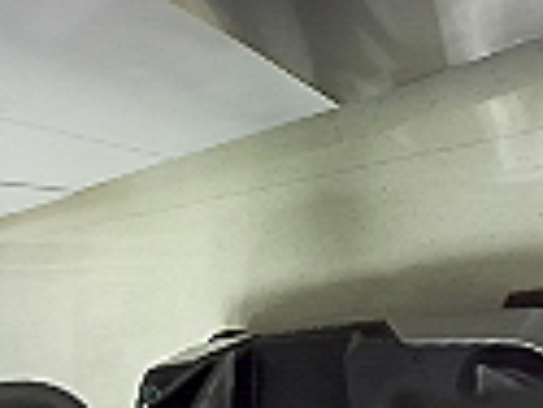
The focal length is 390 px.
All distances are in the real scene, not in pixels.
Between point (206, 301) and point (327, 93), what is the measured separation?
0.609 meters

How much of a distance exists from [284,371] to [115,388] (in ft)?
2.842

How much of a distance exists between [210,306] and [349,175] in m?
0.483

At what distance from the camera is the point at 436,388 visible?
39.6cm

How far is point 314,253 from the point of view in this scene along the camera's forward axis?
820mm

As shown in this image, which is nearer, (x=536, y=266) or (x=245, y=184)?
(x=536, y=266)

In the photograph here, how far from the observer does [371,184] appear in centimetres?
76.1

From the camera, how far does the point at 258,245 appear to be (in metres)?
0.912

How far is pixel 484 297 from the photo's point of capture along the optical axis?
62.4cm

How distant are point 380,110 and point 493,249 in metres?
0.331

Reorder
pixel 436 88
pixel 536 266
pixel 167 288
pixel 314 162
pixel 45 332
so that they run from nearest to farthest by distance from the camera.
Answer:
pixel 536 266, pixel 436 88, pixel 314 162, pixel 167 288, pixel 45 332

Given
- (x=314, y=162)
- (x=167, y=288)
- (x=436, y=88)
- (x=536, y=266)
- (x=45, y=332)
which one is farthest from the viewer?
(x=45, y=332)

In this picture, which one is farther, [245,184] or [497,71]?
[245,184]

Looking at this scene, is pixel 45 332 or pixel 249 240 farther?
pixel 45 332

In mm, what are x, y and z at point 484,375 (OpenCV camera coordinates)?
(191, 154, 341)

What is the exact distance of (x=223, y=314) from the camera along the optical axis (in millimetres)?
959

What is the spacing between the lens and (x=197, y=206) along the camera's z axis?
41.76 inches

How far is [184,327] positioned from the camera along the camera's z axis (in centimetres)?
104.3

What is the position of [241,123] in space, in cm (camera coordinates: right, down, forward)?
(-5.8, -15.7, 77.1)

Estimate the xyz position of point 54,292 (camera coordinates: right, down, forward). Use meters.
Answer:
(-0.800, 0.330, 1.501)

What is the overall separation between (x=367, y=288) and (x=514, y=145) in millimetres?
359

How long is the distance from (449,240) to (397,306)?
0.498 feet

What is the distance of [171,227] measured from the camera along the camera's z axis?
112.0 cm
